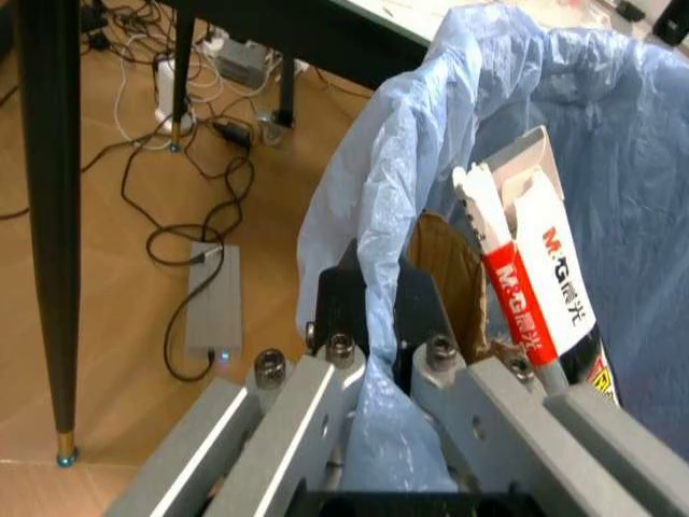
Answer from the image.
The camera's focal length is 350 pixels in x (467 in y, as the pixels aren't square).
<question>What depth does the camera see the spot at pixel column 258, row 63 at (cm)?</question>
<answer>150.0 cm</answer>
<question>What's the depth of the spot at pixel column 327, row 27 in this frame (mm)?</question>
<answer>245 mm</answer>
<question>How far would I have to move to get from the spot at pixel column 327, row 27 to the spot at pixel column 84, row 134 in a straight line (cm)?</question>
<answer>116.5 cm</answer>
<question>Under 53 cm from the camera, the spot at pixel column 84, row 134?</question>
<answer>No</answer>
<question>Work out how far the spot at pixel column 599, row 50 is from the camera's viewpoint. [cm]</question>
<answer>14.7 cm</answer>
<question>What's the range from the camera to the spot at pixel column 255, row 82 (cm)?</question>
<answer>150.3 cm</answer>
